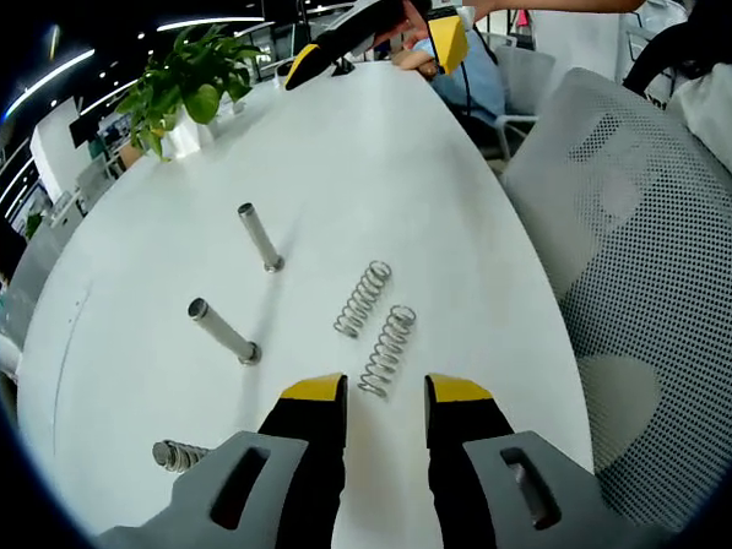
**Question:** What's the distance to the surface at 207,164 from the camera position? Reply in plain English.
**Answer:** Measured from the camera, the surface at 207,164 is 15.0 inches away.

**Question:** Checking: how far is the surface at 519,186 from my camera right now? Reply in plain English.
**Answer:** The surface at 519,186 is at a depth of 8.5 inches.

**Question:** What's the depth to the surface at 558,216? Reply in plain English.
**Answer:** The camera is separated from the surface at 558,216 by 6.9 inches.

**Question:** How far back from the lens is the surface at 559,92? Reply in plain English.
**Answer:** The distance from the camera to the surface at 559,92 is 5.7 inches.

